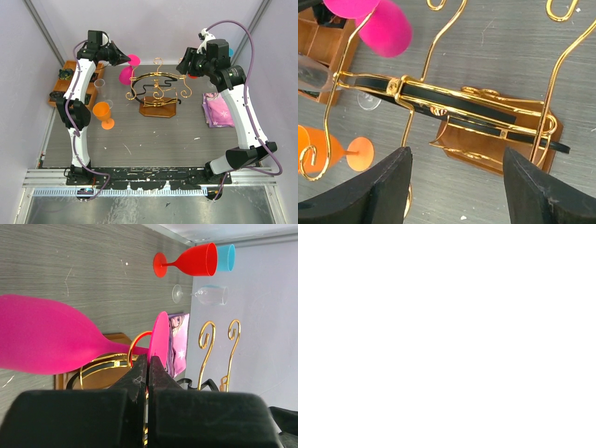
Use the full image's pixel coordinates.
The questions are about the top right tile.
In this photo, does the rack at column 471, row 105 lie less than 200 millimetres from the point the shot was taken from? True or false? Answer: false
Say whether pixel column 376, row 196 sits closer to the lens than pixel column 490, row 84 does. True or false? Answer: true
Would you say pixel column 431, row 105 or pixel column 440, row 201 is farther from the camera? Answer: pixel column 440, row 201
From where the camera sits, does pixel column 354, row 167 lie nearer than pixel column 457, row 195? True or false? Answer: false
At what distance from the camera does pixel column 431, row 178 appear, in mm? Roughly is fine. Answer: 551
